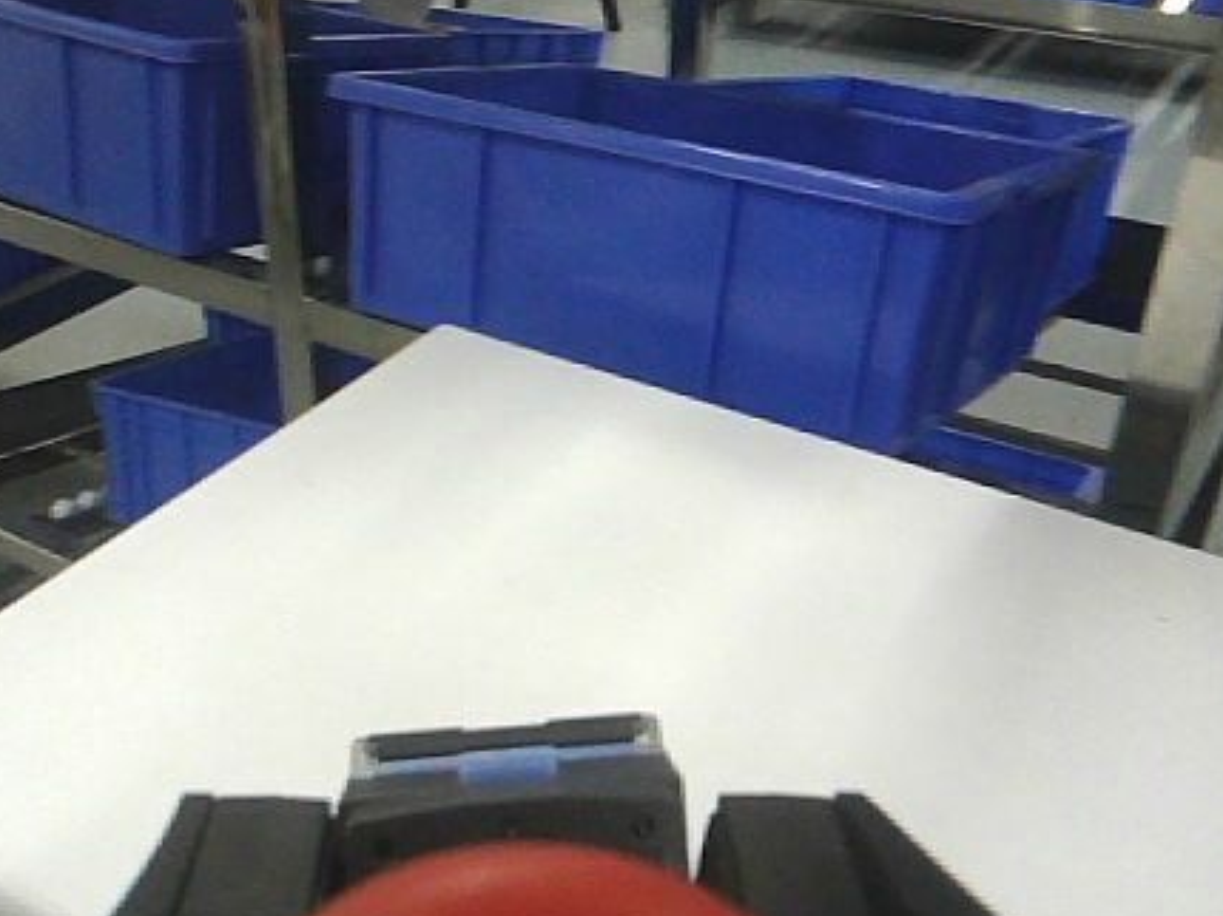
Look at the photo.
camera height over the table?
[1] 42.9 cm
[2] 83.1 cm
1
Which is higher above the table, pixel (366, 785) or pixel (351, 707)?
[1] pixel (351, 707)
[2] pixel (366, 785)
2
